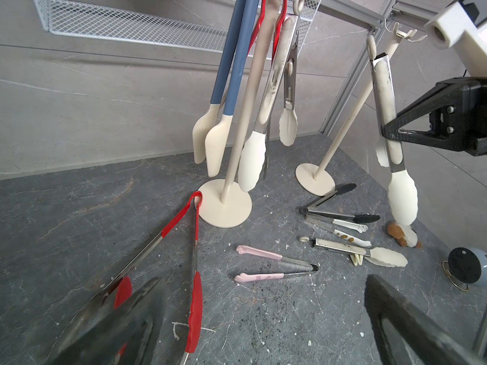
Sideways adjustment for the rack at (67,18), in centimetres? Best guess: 27.1 cm to the left.
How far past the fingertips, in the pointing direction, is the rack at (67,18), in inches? Approx. 11.0 in.
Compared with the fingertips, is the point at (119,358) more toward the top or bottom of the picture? The point at (119,358) is closer to the bottom edge than the fingertips.
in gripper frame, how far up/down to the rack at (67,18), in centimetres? It's 14.1 cm up in the gripper's frame.
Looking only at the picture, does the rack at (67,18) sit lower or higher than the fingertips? In the picture, the rack at (67,18) appears higher than the fingertips.
